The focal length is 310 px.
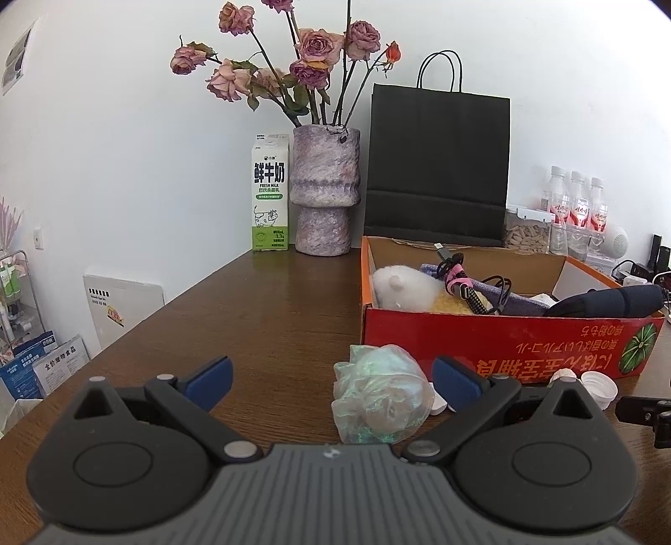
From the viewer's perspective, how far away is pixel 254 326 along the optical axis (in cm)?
32.5

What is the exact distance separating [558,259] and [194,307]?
0.525m

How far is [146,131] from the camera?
0.678m

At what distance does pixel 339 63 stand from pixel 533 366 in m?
0.646

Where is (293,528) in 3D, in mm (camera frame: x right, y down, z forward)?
(-6, 39, 37)

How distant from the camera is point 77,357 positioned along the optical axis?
98.9 centimetres

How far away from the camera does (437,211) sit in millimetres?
524

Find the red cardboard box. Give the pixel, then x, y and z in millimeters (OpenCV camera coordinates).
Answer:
(503,340), at (124, 43, 201)

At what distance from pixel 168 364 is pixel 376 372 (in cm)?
19.0

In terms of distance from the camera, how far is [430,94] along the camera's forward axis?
1.539ft

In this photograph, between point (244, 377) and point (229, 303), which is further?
point (229, 303)

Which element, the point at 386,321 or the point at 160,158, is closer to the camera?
the point at 386,321

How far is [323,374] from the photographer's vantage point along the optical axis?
0.824 feet

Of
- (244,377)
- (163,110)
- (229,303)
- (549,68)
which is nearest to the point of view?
(244,377)

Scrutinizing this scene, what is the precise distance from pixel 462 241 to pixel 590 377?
1.197ft

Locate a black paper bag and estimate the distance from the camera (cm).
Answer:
(436, 168), 50.3 cm

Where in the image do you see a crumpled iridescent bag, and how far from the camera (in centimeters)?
(380, 400), 16.1 centimeters

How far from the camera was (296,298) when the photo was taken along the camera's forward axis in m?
0.400

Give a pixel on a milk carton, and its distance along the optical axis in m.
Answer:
(271, 197), 0.584 m

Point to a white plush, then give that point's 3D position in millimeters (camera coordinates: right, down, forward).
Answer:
(403, 285), at (62, 4, 276)

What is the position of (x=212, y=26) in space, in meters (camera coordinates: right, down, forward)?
(-0.307, -0.649, 0.556)

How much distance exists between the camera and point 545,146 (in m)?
0.529
